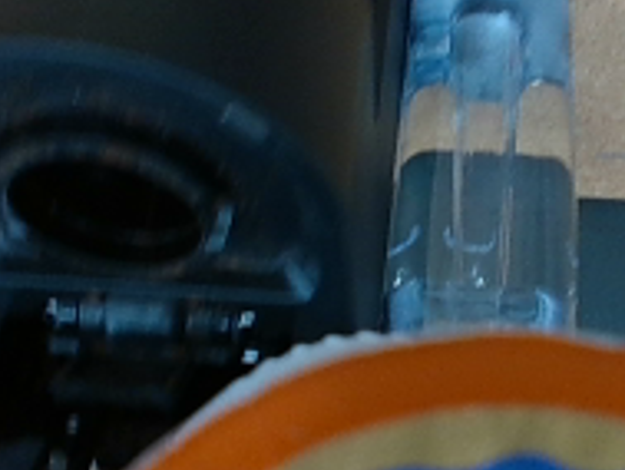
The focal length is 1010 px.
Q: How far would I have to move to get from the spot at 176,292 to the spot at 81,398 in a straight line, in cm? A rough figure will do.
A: It comes to 4cm.
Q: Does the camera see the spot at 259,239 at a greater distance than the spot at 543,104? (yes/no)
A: no
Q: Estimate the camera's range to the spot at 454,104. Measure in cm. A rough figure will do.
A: Depth: 45cm.
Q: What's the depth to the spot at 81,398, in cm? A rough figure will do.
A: Estimated at 28cm.
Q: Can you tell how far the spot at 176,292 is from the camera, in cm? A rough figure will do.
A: Depth: 28cm.
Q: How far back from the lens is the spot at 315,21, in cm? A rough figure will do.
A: Around 25cm.
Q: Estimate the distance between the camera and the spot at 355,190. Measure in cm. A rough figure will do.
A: 26cm.
